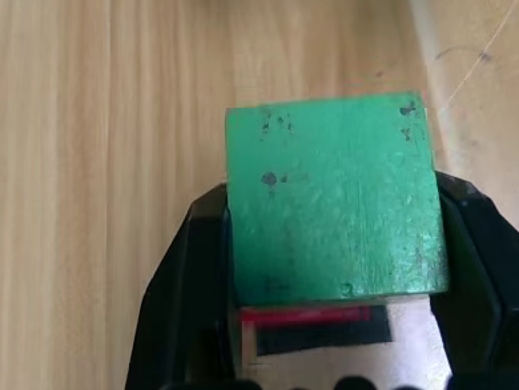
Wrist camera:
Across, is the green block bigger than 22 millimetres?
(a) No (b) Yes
b
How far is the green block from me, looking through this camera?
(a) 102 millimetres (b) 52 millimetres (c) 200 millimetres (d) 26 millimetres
a
